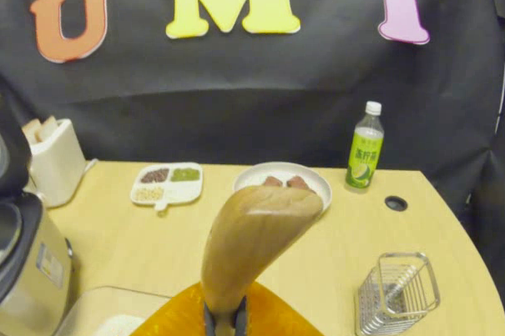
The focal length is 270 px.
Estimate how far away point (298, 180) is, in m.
0.563
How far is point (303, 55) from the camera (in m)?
0.597
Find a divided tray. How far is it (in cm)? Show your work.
Pixel: (168, 185)
Edge pixels: (131, 188), (202, 185)
Size in the image = sqrt((202 - 131)^2 + (188 - 185)^2) = 71 px
True size ≈ 16.1 cm
Depth = focal length * true size / size in the image = 270 * 16.1 / 71 = 61.2 cm
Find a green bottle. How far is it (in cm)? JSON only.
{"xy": [366, 158], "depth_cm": 47.5}
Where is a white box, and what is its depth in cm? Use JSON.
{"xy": [55, 158], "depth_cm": 50.0}
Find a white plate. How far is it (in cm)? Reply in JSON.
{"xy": [283, 176], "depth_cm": 58.8}
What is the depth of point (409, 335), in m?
0.224
